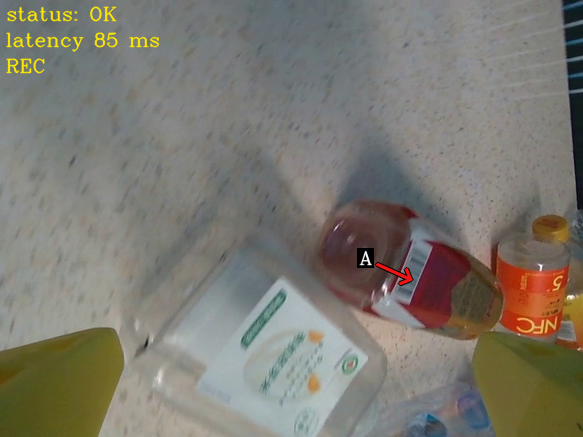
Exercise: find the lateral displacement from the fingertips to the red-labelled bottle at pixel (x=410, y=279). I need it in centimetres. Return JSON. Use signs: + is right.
{"right_cm": 6.2}
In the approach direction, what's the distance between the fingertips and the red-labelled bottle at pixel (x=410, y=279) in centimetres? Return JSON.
{"answer_cm": 9.2}
